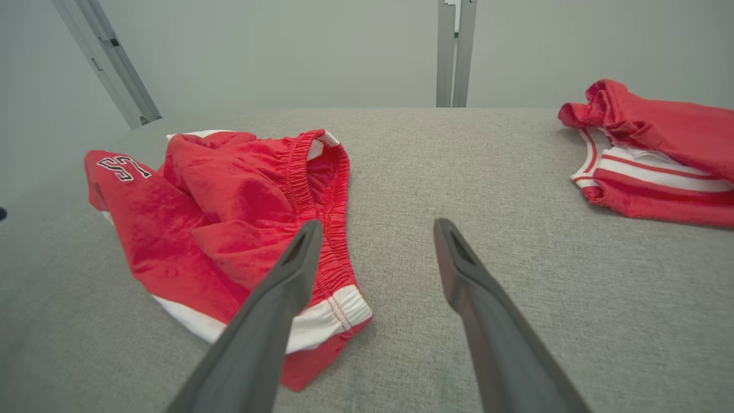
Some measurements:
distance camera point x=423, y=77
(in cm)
67.8 centimeters.
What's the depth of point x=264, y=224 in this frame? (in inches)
The depth is 7.8 inches.
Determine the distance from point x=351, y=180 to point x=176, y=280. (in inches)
It's about 6.5 inches.
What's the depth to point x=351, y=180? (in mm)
About 283 millimeters.
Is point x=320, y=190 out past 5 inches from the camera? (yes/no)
Yes
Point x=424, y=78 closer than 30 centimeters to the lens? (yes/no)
No
